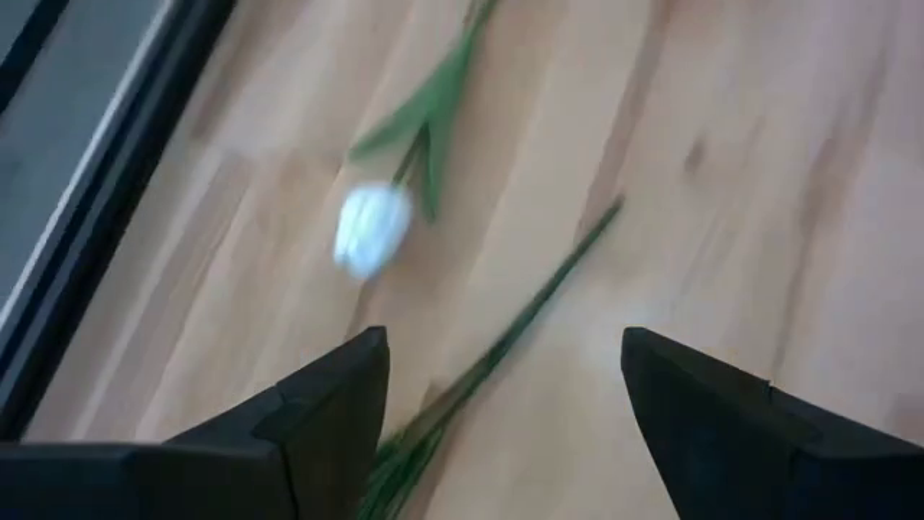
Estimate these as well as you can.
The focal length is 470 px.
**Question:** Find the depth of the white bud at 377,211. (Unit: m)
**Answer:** 0.224 metres

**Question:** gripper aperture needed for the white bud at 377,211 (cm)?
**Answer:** 3.2 centimetres

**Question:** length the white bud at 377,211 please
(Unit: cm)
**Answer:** 4.7 centimetres

